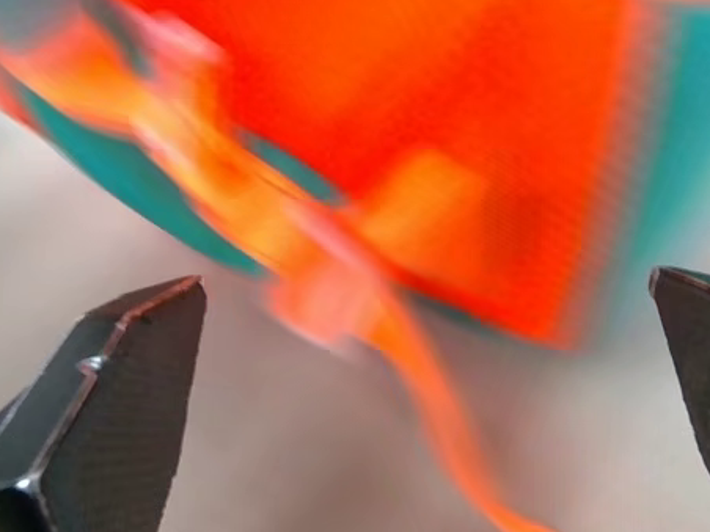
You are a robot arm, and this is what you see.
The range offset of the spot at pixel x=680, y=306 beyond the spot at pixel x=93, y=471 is 2.3 centimetres.
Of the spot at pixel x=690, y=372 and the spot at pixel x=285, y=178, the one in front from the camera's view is the spot at pixel x=690, y=372.
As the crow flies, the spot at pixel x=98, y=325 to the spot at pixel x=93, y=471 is 1.8 centimetres.
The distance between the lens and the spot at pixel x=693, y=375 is 8.9 centimetres.
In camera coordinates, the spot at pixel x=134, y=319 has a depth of 7.8 centimetres.
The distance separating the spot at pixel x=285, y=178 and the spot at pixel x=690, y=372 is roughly 8.5 centimetres.
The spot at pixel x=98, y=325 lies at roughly 7.7 centimetres from the camera.
